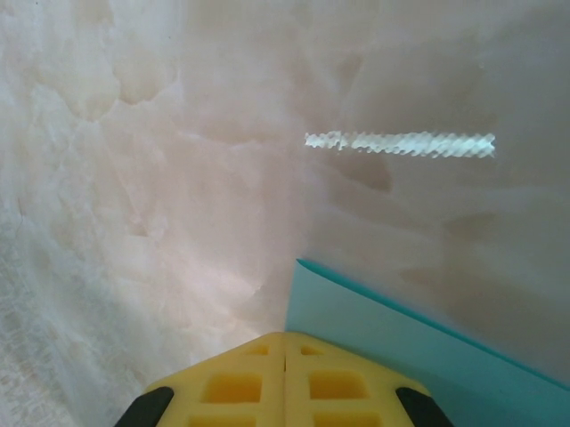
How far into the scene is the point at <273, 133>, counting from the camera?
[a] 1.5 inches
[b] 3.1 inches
[b] 3.1 inches
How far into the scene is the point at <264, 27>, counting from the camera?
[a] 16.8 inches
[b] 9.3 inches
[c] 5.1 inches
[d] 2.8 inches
[d] 2.8 inches
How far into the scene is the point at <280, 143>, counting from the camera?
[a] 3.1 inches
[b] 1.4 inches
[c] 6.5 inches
[a] 3.1 inches
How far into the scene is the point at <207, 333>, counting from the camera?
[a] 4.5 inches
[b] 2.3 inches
[a] 4.5 inches
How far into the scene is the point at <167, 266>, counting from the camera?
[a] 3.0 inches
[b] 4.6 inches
[b] 4.6 inches
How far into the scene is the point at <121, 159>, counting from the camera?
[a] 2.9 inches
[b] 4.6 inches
[b] 4.6 inches
